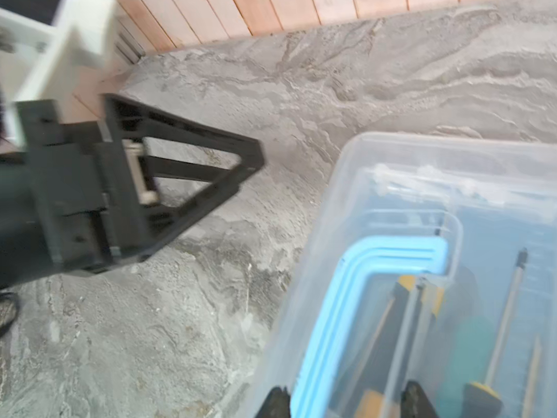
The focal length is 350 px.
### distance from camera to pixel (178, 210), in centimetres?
Depth: 17 centimetres.

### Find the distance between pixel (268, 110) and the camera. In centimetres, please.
Close to 47 centimetres.

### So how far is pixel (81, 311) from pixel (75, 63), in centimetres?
Looks like 33 centimetres.

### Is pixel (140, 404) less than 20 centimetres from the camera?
no

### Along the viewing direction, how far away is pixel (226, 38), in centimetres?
The camera is 66 centimetres from pixel (226, 38).

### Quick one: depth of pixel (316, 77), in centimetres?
It's about 46 centimetres away.

